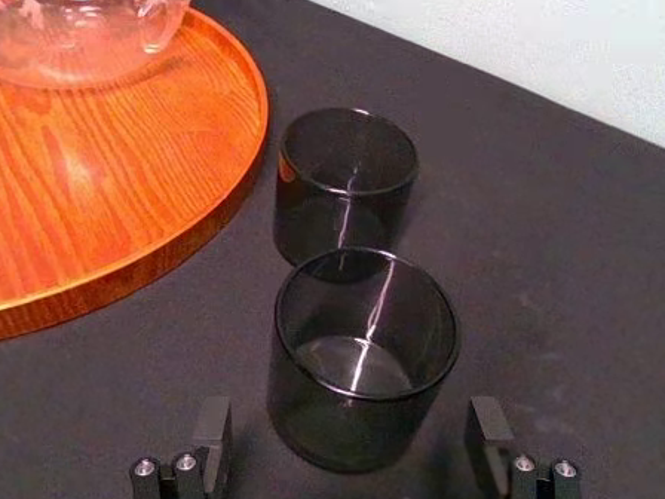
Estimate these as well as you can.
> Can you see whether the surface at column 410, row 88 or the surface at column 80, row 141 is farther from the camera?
the surface at column 410, row 88
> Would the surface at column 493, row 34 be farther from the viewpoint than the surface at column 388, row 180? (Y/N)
Y
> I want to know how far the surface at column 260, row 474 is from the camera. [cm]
21.6 centimeters
